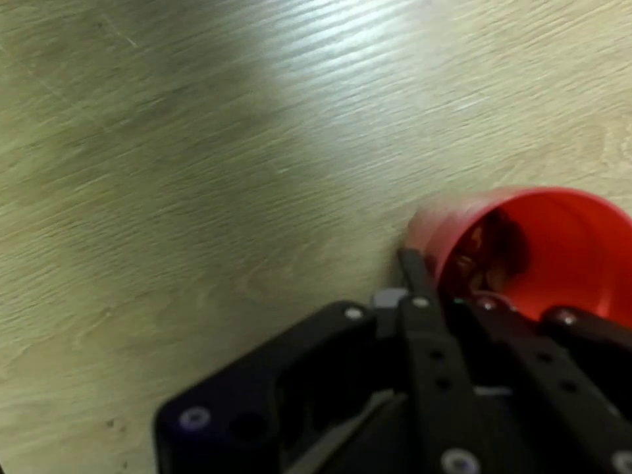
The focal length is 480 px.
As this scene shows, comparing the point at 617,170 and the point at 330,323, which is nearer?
the point at 330,323

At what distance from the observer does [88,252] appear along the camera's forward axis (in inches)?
11.88

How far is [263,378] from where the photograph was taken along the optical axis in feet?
0.317

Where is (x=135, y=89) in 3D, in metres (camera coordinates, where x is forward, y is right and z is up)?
(0.289, -0.106, 0.087)

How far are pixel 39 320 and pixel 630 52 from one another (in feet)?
1.324

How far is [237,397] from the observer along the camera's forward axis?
9.2 cm

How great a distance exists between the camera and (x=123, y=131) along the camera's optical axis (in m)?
0.292

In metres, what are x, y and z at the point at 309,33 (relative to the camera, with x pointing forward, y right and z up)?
(0.288, -0.004, 0.121)

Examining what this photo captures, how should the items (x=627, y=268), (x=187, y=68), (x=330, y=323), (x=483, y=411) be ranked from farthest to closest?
1. (x=187, y=68)
2. (x=627, y=268)
3. (x=330, y=323)
4. (x=483, y=411)

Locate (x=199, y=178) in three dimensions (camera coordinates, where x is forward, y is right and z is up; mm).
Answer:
(297, -71, 36)

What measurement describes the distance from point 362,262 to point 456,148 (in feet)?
0.302

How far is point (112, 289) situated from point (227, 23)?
6.94 inches

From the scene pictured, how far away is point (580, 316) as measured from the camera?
4.65 inches

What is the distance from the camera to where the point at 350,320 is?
4.61 inches

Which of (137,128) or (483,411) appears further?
(137,128)

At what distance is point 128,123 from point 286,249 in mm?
121

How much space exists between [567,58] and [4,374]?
0.403 metres

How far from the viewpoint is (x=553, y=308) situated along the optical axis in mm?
124

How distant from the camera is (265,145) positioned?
0.296m

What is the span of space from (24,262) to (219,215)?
0.123 m

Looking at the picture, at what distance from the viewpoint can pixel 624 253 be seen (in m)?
0.166

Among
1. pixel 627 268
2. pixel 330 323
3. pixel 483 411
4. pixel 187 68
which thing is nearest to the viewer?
pixel 483 411

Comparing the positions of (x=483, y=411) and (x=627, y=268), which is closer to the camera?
(x=483, y=411)
